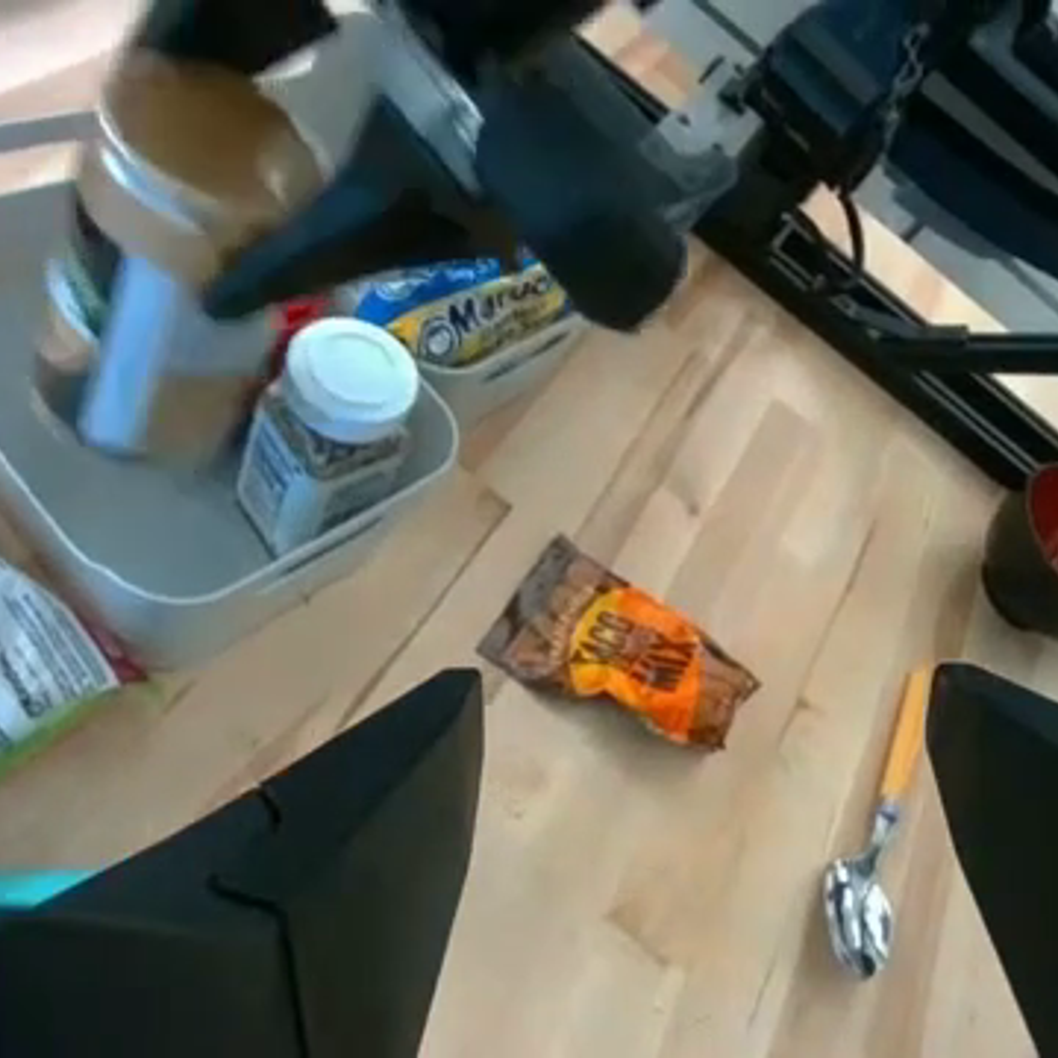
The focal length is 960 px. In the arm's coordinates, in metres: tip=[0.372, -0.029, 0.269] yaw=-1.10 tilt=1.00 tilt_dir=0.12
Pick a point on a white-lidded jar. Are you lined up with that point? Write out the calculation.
White-lidded jar: pixel (327, 445)
Going straight down, the gripper lands at: (269, 988)
Error right in the image: about -0.026 m (measured in the arm's xy plane; from this camera angle, the point appears right of the landing spot)
Error up in the image: about 0.160 m
Image right, in the arm's axes = (cos(yaw), sin(yaw)) = (cos(-1.10), sin(-1.10)) = (0.454, -0.891)
Image up, in the arm's axes = (-sin(yaw), cos(yaw)) = (0.891, 0.454)
Move = error right * image right + error up * image up = -0.026 * (0.454, -0.891) + 0.160 * (0.891, 0.454) = (0.131, 0.096) m
Target = tip + move = (0.372, -0.029) + (0.131, 0.096) = (0.503, 0.067) m
Length of the move = sqrt(0.131^2 + 0.096^2) = 0.162 m
Lined up (within 0.02 m)? 0.162 >= 0.02, so no
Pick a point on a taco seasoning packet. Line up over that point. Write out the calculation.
Taco seasoning packet: pixel (589, 642)
Going straight down, the gripper lands at: (269, 988)
Error right in the image: about 0.114 m
Error up in the image: about 0.153 m
Image right, in the arm's axes = (cos(yaw), sin(yaw)) = (cos(-1.10), sin(-1.10)) = (0.454, -0.891)
Image up, in the arm's axes = (-sin(yaw), cos(yaw)) = (0.891, 0.454)
Move = error right * image right + error up * image up = 0.114 * (0.454, -0.891) + 0.153 * (0.891, 0.454) = (0.188, -0.032) m
Target = tip + move = (0.372, -0.029) + (0.188, -0.032) = (0.560, -0.061) m
Length of the move = sqrt(0.188^2 + (-0.032)^2) = 0.191 m
Lined up before moving (within 0.02 m)? 0.191 >= 0.02, so no
